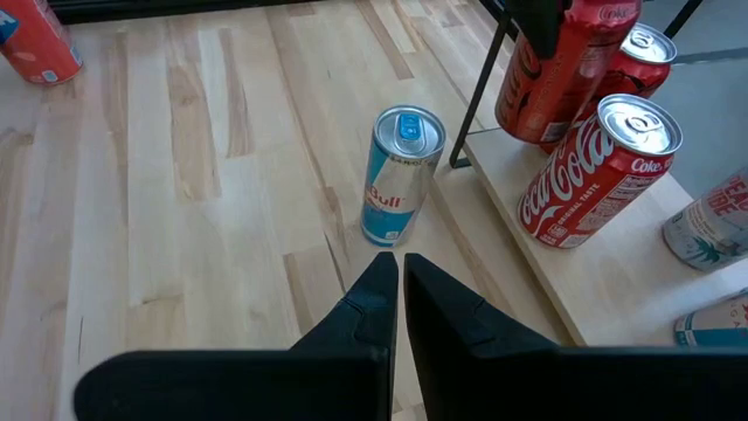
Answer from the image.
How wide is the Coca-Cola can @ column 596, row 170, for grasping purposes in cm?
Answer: 6.2 cm
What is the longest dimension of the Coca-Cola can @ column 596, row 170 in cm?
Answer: 12.8 cm
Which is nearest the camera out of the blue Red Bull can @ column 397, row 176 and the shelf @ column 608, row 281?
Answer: the blue Red Bull can
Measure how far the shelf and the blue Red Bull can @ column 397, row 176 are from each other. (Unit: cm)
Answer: 20.4 cm
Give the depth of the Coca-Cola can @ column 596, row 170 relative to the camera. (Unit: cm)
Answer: 24.8 cm
